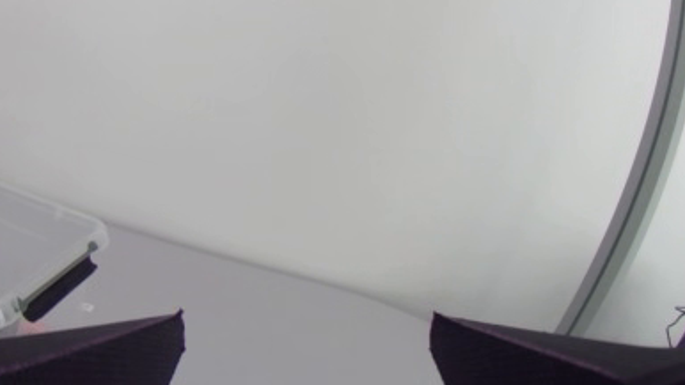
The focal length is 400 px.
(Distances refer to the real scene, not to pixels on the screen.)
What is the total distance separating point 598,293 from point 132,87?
902 mm

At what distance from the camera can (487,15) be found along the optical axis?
669 millimetres

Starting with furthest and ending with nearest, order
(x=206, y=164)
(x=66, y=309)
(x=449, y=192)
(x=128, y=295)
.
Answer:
(x=449, y=192)
(x=206, y=164)
(x=128, y=295)
(x=66, y=309)

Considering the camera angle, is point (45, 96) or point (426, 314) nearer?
point (45, 96)

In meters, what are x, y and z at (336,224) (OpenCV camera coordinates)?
(-0.011, 0.060, 0.758)

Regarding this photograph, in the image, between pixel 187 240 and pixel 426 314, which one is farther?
pixel 426 314

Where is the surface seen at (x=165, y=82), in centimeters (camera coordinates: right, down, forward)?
(-30.9, -20.1, 65.2)

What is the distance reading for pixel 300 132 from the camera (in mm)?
703

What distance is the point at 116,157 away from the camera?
2.226 feet

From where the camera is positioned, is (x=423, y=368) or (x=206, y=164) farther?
(x=206, y=164)

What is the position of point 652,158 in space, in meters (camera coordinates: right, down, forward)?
(0.517, -0.066, 0.526)

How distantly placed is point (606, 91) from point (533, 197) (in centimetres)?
30.0

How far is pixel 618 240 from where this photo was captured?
0.566m

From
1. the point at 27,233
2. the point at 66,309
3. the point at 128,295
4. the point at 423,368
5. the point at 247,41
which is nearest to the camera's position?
the point at 27,233

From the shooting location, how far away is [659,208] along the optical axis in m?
0.832

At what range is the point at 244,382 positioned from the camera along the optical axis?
1.469 ft

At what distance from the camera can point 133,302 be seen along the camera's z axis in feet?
1.686

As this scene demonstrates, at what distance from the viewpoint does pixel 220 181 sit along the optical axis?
71.3 cm

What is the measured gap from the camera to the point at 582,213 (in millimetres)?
807

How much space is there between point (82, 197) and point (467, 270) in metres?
0.810

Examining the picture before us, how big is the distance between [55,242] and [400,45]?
0.605 meters

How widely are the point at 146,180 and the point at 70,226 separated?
365 mm

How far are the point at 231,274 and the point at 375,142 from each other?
0.349 m
